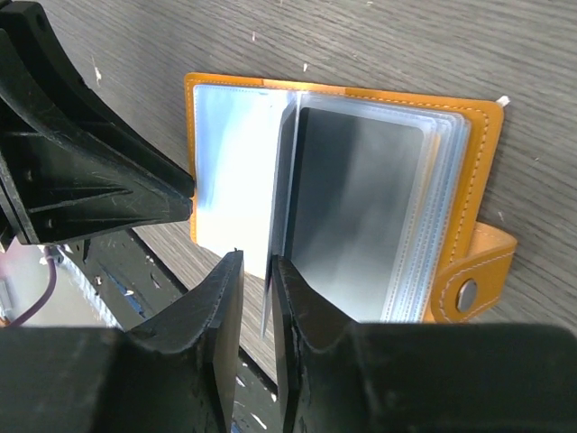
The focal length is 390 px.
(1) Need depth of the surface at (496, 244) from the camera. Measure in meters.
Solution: 0.137
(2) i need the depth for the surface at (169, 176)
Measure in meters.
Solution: 0.217
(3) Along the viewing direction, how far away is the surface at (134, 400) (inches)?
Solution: 1.6
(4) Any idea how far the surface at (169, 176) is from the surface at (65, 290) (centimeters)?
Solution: 31.4
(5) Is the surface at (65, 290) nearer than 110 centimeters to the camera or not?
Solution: Yes
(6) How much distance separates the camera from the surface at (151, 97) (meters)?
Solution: 0.251
